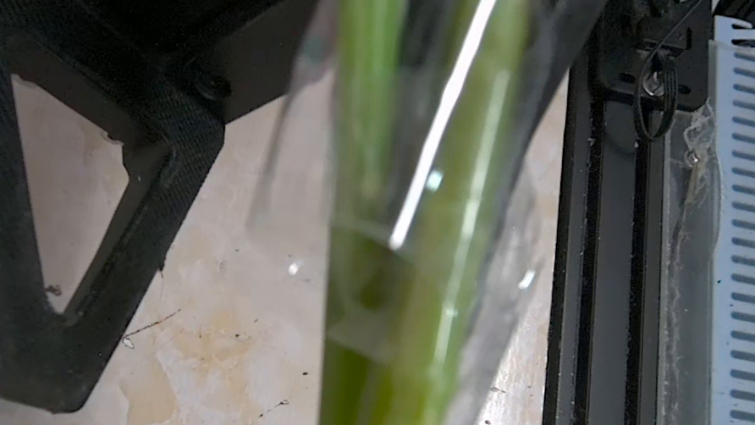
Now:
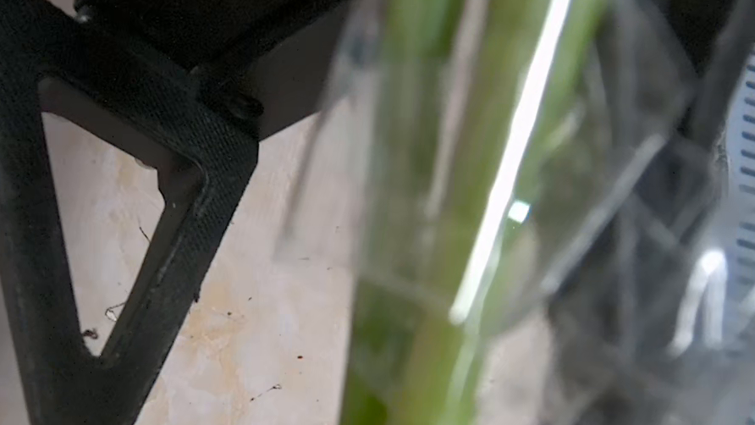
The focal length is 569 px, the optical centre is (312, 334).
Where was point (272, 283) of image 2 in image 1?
[277, 304]
